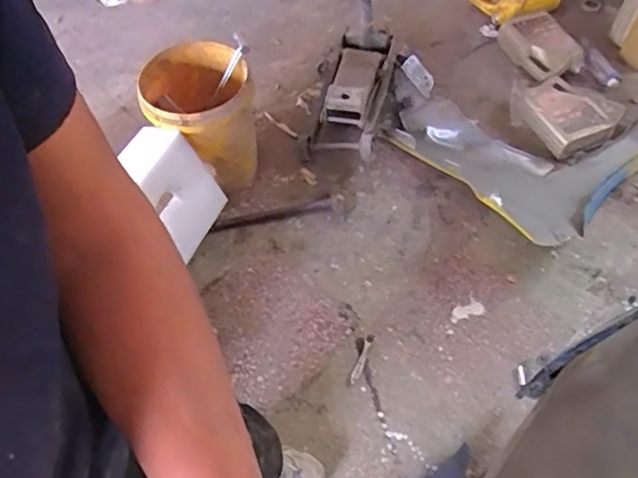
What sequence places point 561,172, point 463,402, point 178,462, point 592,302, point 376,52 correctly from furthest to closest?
point 376,52 → point 561,172 → point 592,302 → point 463,402 → point 178,462

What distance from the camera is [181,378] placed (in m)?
0.351

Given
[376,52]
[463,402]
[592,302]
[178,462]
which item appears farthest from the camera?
[376,52]

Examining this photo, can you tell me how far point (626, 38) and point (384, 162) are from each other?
1.256 metres

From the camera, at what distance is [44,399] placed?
29.9cm

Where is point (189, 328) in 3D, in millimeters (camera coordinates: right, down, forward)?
(-84, 58, 357)

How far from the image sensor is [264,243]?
1669 millimetres

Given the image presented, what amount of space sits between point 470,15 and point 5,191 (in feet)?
7.778

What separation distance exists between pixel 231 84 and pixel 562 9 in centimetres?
165.0

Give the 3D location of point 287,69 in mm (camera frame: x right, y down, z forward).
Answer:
(-121, -650, 2103)

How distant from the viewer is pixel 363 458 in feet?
4.284

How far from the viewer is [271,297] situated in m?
1.551

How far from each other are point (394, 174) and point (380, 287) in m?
0.435

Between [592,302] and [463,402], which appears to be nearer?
[463,402]

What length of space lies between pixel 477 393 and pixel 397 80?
3.688 ft

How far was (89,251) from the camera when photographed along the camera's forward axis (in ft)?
1.128

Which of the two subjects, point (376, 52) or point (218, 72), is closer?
point (218, 72)

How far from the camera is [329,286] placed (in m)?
1.569

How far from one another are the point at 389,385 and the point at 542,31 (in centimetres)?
153.1

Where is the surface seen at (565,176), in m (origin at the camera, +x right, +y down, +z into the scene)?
(0.792, -0.200, 1.774)

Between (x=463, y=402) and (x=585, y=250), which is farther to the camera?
(x=585, y=250)

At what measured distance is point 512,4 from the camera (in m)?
2.256

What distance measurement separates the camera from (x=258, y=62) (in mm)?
2146
